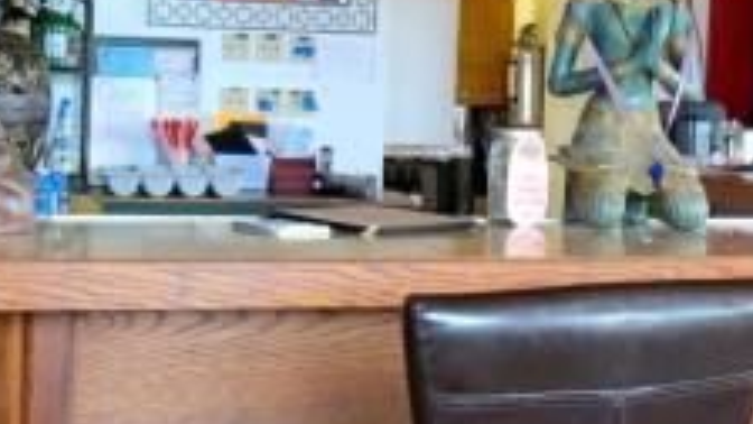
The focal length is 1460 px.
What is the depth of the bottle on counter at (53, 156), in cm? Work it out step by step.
Edges: (57, 98), (50, 218)
True span ≈ 20.2 cm
Span in the image = sqrt((57 - 50)^2 + (218 - 98)^2) = 120 px
Distance from the camera = focal length * true span / span in the image = 1460 * 20.2 / 120 = 245.8 cm
